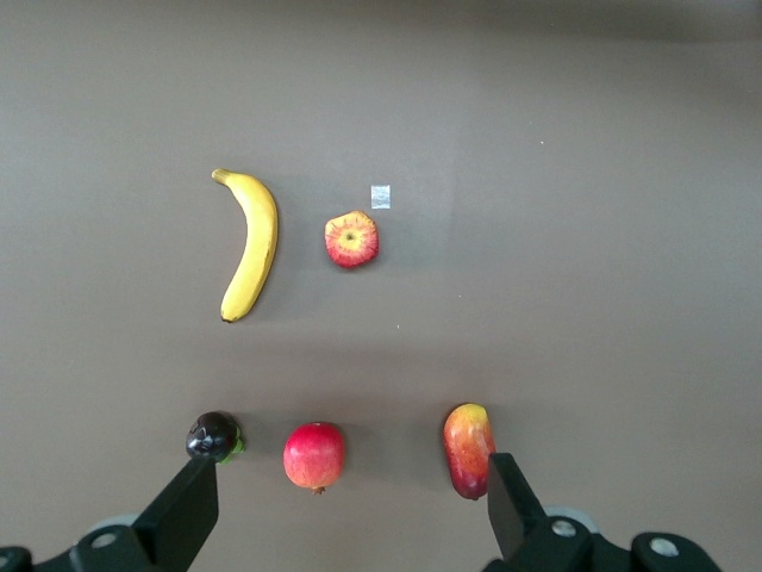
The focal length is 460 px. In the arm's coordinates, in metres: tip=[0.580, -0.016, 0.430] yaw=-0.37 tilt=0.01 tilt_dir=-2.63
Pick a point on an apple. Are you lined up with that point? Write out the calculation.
Apple: pixel (353, 238)
Spot straight below the gripper: (379, 306)
Gap right in the picture ≈ -0.027 m
Gap up in the picture ≈ 0.087 m
Picture right, in the arm's axes = (cos(yaw), sin(yaw)) = (cos(-0.37), sin(-0.37)) = (0.932, -0.362)
Picture up, in the arm's axes = (-sin(yaw), cos(yaw)) = (0.362, 0.932)
Move = gap right · picture right + gap up · picture up = -0.027 · (0.932, -0.362) + 0.087 · (0.362, 0.932) = (0.006, 0.091) m
New position = tip + move = (0.580, -0.016) + (0.006, 0.091) = (0.586, 0.075) m
Length of the move = √(0.006² + 0.091²) = 0.091 m
Lined up (within 0.02 m)? 0.091 ≥ 0.02, so no
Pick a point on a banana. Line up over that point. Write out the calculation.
Banana: pixel (250, 246)
Spot straight below the gripper: (379, 306)
Gap right in the picture ≈ -0.153 m
Gap up in the picture ≈ 0.081 m
Picture right, in the arm's axes = (cos(yaw), sin(yaw)) = (cos(-0.37), sin(-0.37)) = (0.932, -0.362)
Picture up, in the arm's axes = (-sin(yaw), cos(yaw)) = (0.362, 0.932)
Move = gap right · picture right + gap up · picture up = -0.153 · (0.932, -0.362) + 0.081 · (0.362, 0.932) = (-0.113, 0.131) m
New position = tip + move = (0.580, -0.016) + (-0.113, 0.131) = (0.467, 0.115) m
Length of the move = √((-0.113)² + 0.131²) = 0.173 m
Already lined up (within 0.02 m)? 0.173 ≥ 0.02, so no
